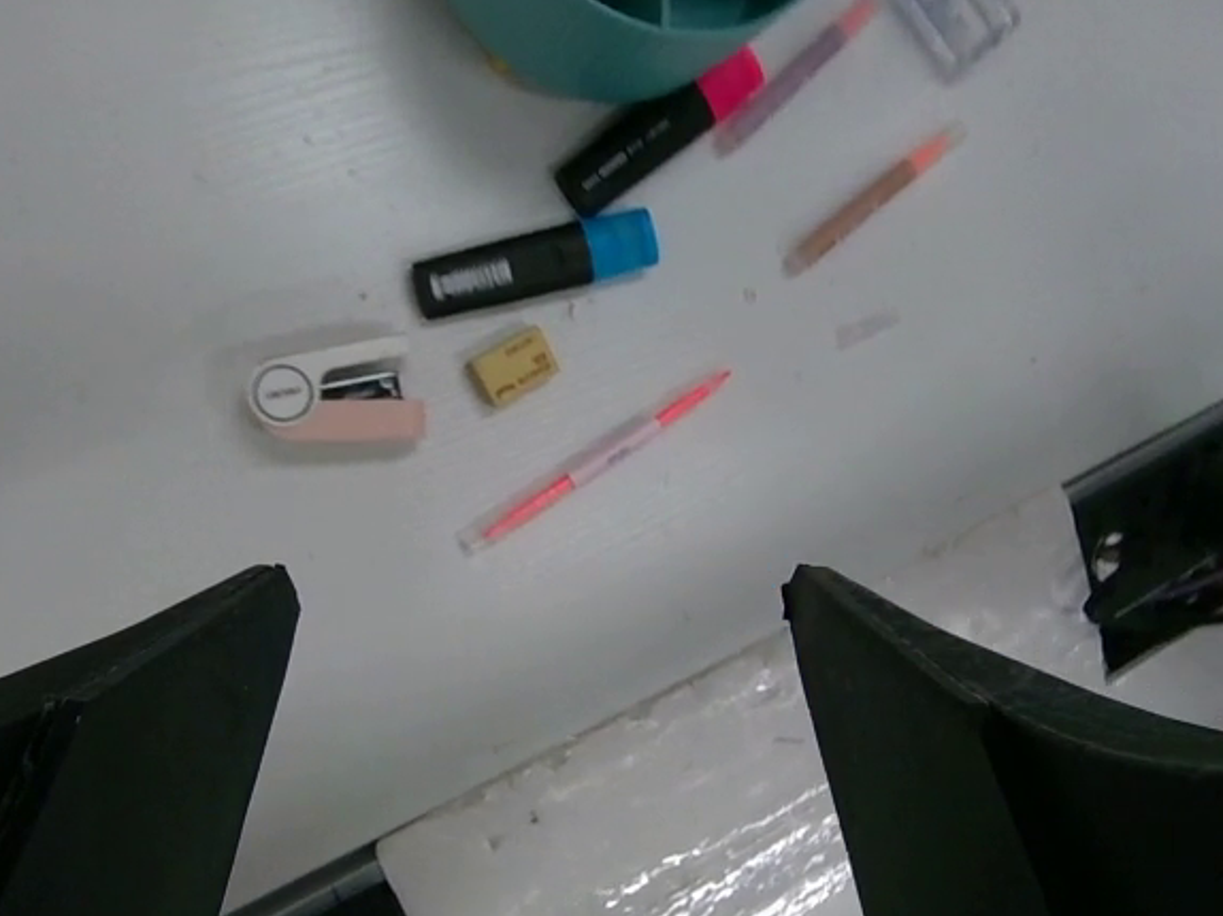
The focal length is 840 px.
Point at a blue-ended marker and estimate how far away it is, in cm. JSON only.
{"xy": [574, 256], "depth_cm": 34.4}
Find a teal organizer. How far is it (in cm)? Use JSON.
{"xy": [601, 35], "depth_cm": 27.3}
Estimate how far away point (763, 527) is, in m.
0.403
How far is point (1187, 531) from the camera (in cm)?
48.5
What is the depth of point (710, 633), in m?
0.400
